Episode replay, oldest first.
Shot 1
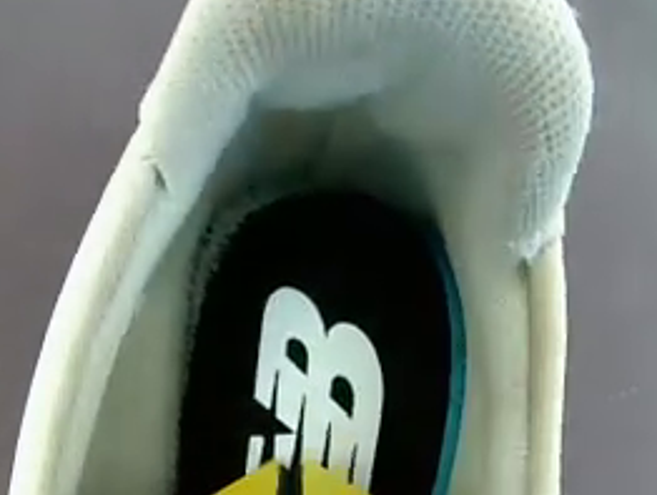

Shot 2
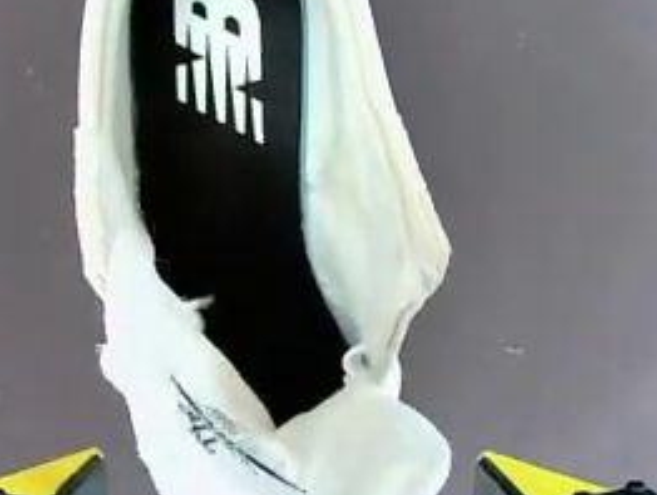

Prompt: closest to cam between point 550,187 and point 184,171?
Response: point 184,171

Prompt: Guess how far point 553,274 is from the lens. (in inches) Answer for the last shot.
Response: 9.8

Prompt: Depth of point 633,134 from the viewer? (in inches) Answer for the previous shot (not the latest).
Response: 8.3

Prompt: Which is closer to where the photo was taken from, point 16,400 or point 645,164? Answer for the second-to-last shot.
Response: point 16,400

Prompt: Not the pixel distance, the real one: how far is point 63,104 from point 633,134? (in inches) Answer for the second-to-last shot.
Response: 9.1

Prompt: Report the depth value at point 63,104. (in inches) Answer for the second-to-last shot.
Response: 5.9

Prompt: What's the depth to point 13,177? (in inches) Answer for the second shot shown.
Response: 7.6

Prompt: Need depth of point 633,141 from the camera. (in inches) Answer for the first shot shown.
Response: 8.2

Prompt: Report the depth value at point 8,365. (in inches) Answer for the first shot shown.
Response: 5.0

